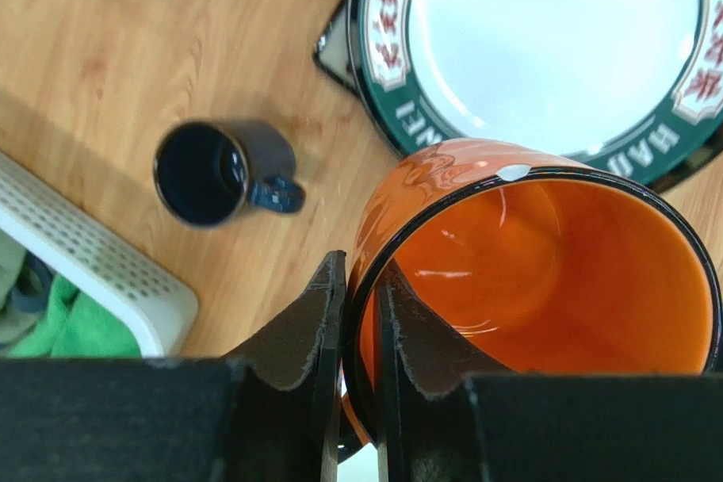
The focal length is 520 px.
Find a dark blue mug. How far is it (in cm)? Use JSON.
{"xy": [208, 169], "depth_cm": 34.8}
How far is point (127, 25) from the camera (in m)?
0.385
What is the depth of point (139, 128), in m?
0.397
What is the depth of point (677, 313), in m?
0.127
